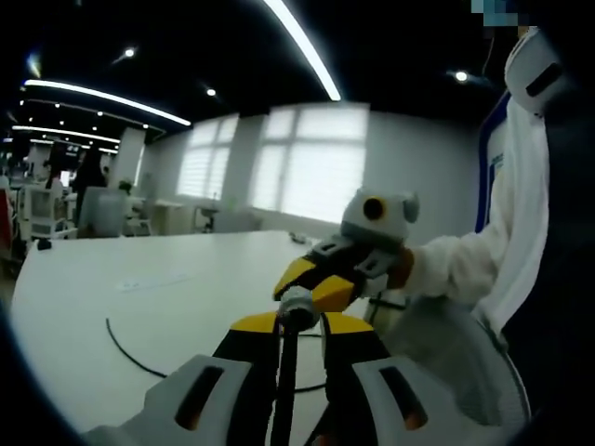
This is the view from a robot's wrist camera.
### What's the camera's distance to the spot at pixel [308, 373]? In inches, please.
Around 11.9 in

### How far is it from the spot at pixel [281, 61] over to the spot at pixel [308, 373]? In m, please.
Around 2.874 m

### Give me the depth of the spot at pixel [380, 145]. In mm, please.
Around 2192 mm

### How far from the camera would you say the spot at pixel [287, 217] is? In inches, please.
Around 106.1 in

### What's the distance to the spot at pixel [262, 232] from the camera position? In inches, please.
Around 72.8 in

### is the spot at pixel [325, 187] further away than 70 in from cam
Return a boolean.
True

